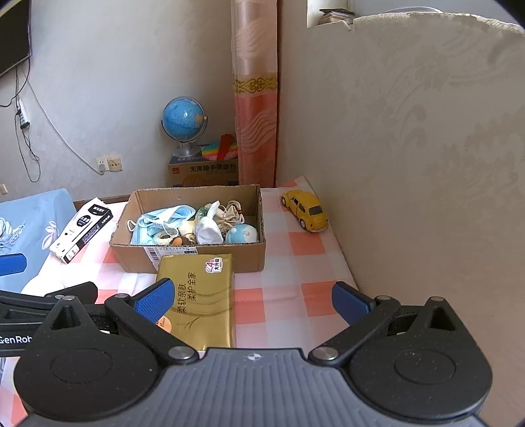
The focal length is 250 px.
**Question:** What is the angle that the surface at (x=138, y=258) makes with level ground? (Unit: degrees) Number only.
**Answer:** 87

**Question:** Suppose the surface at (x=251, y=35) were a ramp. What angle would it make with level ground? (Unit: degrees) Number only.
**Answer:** 90

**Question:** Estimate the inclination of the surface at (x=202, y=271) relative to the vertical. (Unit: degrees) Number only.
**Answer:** 88

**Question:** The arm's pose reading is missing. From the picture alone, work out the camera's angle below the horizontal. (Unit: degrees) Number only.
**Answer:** 37

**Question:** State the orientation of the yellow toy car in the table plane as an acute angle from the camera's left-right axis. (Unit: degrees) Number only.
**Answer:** 60

